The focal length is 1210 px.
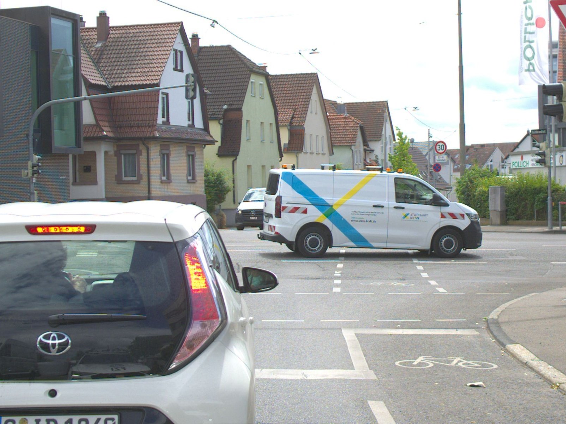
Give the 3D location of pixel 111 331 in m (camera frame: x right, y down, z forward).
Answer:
(-0.68, 0.47, 4.80)

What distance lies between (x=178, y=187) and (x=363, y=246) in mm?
37974

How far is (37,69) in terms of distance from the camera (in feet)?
166

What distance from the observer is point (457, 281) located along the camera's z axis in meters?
21.2

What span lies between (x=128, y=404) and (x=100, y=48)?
6225 cm

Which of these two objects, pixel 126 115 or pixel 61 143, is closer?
pixel 61 143

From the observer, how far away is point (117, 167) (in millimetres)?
62694

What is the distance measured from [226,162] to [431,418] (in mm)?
67290

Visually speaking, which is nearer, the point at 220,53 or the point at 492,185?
the point at 492,185

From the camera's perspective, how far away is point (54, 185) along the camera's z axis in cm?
5180

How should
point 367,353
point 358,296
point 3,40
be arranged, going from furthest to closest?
point 3,40 → point 358,296 → point 367,353

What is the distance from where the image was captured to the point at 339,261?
84.9 ft

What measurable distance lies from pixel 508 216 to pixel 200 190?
23165mm

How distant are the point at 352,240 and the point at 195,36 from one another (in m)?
40.9

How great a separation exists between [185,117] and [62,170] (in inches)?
529

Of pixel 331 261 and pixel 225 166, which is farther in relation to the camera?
pixel 225 166

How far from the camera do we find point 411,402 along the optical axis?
350 inches

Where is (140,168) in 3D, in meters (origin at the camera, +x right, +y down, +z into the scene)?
(-7.38, -2.26, 62.77)

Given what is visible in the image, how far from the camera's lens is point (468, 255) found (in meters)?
27.9

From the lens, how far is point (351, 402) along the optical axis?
8.72m

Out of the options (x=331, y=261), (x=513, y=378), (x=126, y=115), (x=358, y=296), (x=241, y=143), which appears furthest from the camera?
(x=241, y=143)

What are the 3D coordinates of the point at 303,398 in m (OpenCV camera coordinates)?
(0.15, 1.39, 9.08)

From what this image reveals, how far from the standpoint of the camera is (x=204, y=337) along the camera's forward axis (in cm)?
497
